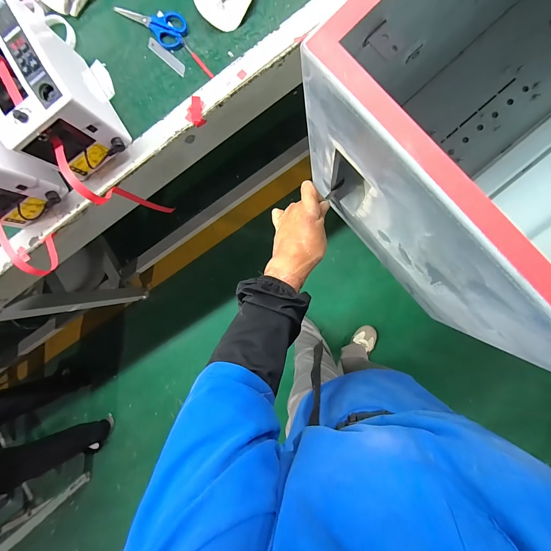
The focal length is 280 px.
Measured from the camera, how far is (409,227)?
0.250 meters

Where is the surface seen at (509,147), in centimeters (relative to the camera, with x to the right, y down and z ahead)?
(36.4, -19.9, 42.9)

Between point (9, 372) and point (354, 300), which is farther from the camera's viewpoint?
point (9, 372)

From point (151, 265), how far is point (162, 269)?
0.060m

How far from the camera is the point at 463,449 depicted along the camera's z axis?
0.725 feet

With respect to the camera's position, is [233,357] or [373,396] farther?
[373,396]

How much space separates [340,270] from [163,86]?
0.858 meters

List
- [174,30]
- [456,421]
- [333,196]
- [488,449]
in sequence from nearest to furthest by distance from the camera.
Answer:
[488,449]
[456,421]
[333,196]
[174,30]

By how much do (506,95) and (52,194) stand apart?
2.625 ft

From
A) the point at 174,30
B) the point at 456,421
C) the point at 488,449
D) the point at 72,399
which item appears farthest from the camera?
the point at 72,399

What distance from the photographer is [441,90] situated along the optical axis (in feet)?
1.447

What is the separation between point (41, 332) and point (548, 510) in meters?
1.601

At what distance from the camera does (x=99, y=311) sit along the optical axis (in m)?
1.289

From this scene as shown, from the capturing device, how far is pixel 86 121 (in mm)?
449

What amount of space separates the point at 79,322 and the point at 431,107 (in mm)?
1553

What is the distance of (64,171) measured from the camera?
0.424 m

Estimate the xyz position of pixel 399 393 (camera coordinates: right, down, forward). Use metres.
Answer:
(0.194, 0.185, 0.431)

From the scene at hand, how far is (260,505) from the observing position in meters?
0.200

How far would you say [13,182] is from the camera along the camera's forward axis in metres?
0.466

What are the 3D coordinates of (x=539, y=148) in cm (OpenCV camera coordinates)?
(39.4, -19.0, 41.2)

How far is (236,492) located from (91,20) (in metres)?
0.826

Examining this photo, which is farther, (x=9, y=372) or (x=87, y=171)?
(x=9, y=372)

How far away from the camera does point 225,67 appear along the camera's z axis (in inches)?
19.61
